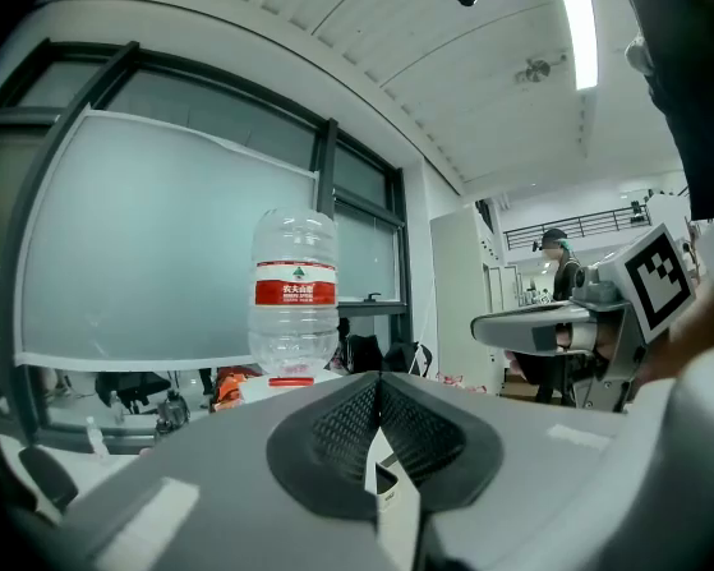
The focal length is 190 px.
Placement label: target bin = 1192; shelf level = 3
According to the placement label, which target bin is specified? Target bin 1192
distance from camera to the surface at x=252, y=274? 44.9cm
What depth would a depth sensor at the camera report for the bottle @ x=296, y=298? 41.9cm
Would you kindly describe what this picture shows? The picture shows a wide-angle view of an indoor space in which a dark gripper is positioned at a grey surface, with a large upside-down plastic water bottle, tall dark-framed windows and a person wearing a cap beyond it.
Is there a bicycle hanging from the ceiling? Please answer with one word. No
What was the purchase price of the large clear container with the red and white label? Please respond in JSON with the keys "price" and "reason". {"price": null, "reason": "The price cannot be determined from the photo."}
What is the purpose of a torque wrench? A torque wrench is used to tighten fasteners to a specified torque.
